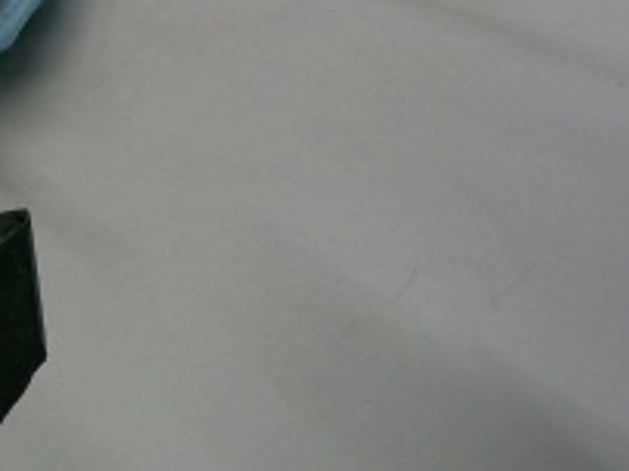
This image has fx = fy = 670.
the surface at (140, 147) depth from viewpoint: 20 centimeters
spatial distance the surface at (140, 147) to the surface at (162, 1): 7 centimeters
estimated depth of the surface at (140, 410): 15 centimeters
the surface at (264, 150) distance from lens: 19 centimeters
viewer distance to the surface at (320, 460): 14 centimeters
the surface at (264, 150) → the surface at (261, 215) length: 2 centimeters
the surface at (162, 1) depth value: 23 centimeters
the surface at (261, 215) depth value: 17 centimeters
